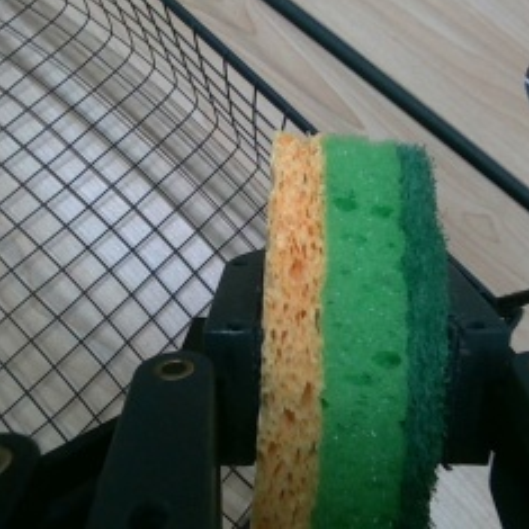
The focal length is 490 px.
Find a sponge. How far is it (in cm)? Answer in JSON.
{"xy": [356, 253], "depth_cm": 7.1}
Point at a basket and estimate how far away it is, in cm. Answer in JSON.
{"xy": [41, 208], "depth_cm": 20.1}
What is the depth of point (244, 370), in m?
0.074
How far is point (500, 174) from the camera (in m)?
0.095
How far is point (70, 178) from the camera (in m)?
0.206
